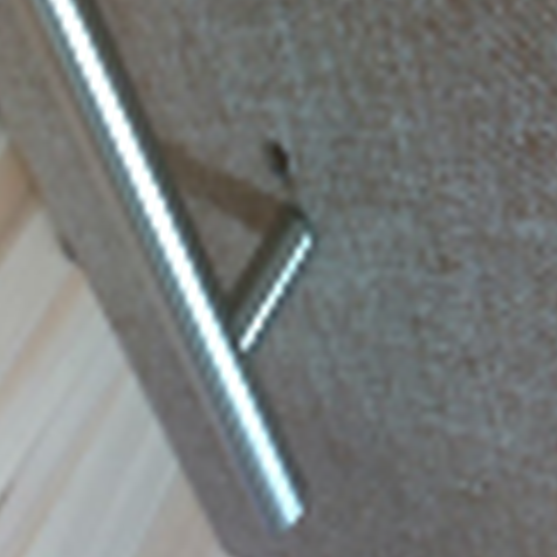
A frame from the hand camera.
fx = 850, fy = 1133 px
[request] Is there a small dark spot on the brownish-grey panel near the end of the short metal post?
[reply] Yes, there is.
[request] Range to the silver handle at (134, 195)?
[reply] About 151mm.
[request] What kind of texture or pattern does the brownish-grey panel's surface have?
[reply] It has a fine, mottled, woven-looking texture.
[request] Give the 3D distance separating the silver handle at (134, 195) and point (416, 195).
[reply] About 52mm.
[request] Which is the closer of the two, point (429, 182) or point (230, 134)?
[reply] Point (429, 182).
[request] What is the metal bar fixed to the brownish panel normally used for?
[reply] It is a handle, normally used for pulling something such as a drawer or door open.
